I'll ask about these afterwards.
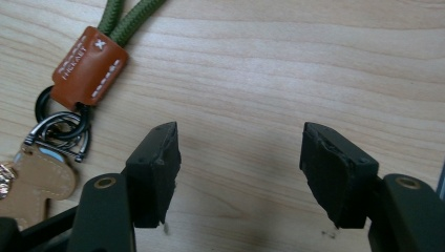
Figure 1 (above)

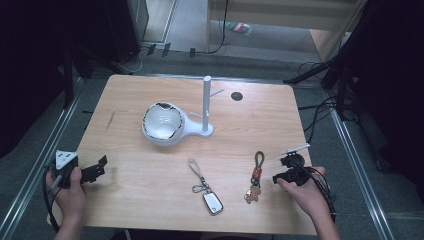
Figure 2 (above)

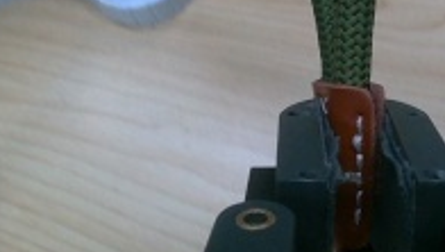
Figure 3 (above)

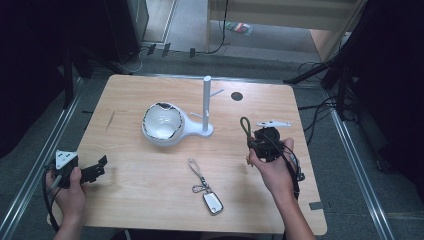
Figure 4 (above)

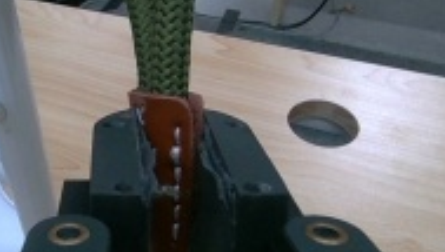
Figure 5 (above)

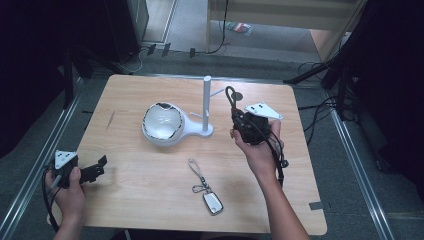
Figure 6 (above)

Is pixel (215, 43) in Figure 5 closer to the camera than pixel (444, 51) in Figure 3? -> Nope
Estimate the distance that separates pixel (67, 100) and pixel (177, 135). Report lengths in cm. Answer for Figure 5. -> Approximately 31.3 centimetres
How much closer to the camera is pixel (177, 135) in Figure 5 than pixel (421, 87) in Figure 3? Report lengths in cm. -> 12.5 centimetres
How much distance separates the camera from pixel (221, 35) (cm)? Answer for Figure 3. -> Approximately 25.4 centimetres
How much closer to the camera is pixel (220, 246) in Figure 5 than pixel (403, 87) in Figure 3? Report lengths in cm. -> 13.8 centimetres
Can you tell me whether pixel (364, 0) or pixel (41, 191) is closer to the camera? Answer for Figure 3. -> Pixel (364, 0)
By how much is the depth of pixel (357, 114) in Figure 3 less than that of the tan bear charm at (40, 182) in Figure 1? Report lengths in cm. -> 2.4 centimetres
